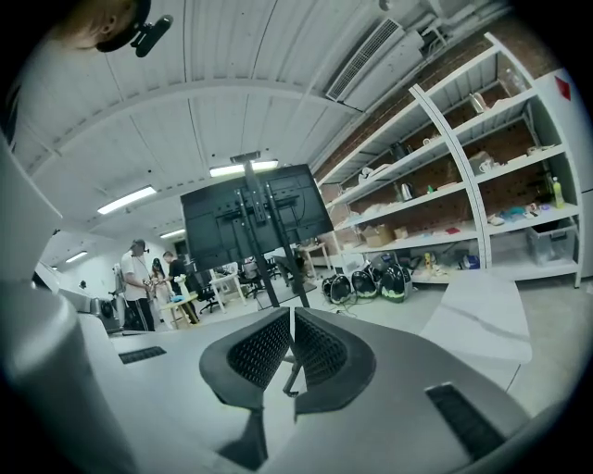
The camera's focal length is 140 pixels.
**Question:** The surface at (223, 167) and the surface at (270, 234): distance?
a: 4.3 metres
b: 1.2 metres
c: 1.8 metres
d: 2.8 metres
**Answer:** c

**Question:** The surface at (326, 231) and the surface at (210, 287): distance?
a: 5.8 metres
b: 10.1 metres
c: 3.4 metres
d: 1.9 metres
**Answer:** c

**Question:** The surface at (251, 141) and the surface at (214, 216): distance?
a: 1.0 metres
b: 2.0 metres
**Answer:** b

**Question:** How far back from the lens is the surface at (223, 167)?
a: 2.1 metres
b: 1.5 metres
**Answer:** a

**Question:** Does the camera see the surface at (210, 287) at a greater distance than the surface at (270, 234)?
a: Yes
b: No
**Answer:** a

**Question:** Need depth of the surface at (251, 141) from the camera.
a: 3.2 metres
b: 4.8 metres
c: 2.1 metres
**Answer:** c

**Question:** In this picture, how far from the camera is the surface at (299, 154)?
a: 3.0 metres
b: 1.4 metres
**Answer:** a

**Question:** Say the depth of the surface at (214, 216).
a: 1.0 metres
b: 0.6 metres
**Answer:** a

